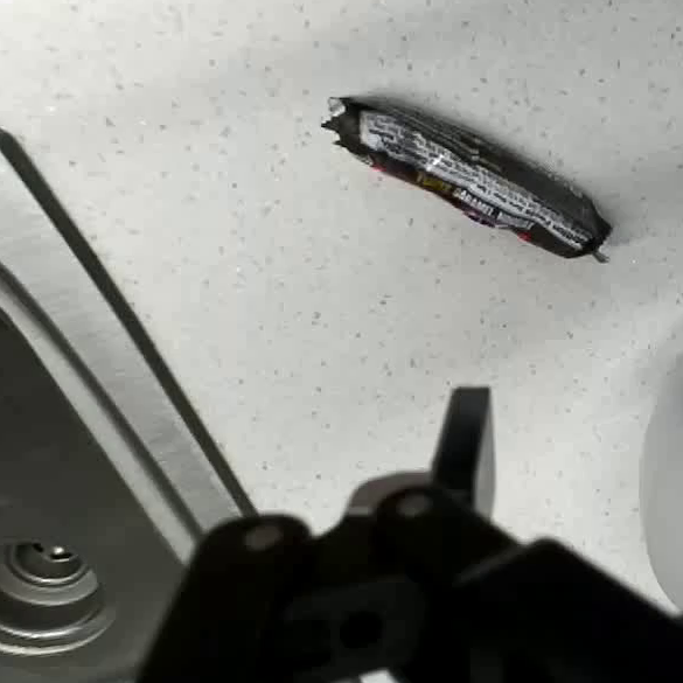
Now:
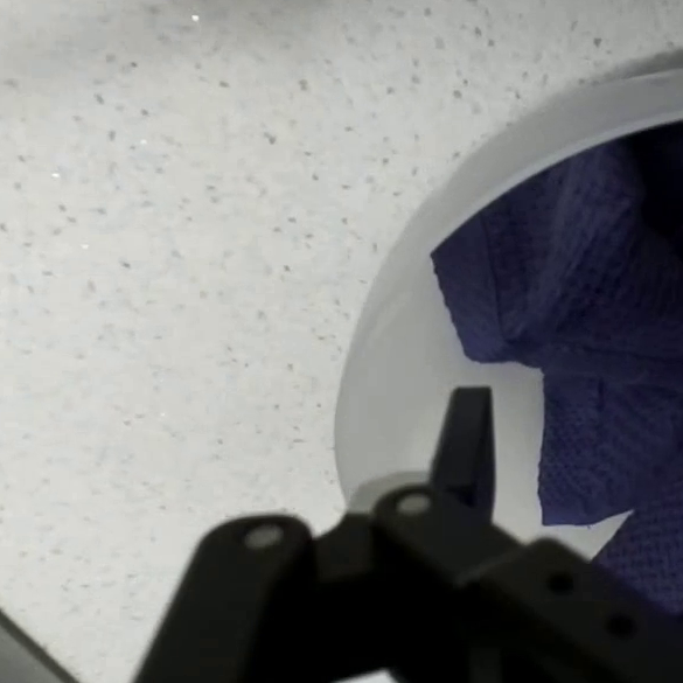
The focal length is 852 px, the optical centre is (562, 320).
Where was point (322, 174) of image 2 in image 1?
[596, 352]
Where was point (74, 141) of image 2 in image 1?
[463, 345]
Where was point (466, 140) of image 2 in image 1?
[680, 327]
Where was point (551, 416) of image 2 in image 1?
out of view
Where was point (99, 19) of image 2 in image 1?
[490, 279]
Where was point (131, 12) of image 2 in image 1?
[508, 274]
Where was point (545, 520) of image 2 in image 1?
out of view
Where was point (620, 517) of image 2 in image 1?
out of view
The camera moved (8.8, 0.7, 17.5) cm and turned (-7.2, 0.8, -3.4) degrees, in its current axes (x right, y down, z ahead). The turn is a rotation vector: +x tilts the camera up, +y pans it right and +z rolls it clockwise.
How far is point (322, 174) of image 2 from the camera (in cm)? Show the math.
In image 1: (596, 352)
Lens distortion: small
With the camera's turn undone = (596, 352) rotated by (7.2, -0.8, 3.4) degrees = (585, 246)
Shift in x = 585 - 322 = 263 px
Pixels from centre = 585 - 562 = 23 px
Depth = (focal length × move right - pixels from centre × move ahead) / shift = (852 × 8.8 - 23 × 17.5) / 263 = (7497.6 - 402.5) / 263 = 7095.1 / 263 = 27.0 cm
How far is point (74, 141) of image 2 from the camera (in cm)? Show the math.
In image 1: (463, 345)
Lens distortion: small
With the camera's turn undone = (463, 345) rotated by (7.2, -0.8, 3.4) degrees = (452, 231)
Shift in x = 452 - 74 = 378 px
Pixels from centre = 452 - 562 = -110 px
Depth = (focal length × move right - pixels from centre × move ahead) / shift = (852 × 8.8 - (-110) × 17.5) / 378 = (7497.6 - (-1925)) / 378 = 9422.6 / 378 = 24.9 cm
